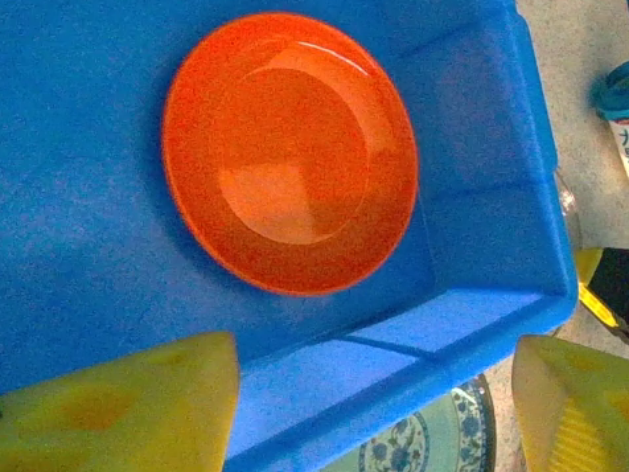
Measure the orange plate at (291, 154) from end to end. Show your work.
Actual span ~ 14.9 cm
Edge pixels: (210, 35), (370, 274)
Apparent span = sqrt((370 - 210)**2 + (274 - 35)**2) = 288 px
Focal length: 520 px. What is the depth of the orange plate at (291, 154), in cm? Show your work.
Distance = focal length * actual span / apparent span = 520 * 14.9 / 288 = 26.9 cm
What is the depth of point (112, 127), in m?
0.233
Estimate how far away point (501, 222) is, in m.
0.293
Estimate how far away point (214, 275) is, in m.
0.252
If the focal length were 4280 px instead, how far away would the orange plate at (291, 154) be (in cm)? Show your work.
Distance = focal length * actual span / apparent span = 4280 * 14.9 / 288 = 221.4 cm
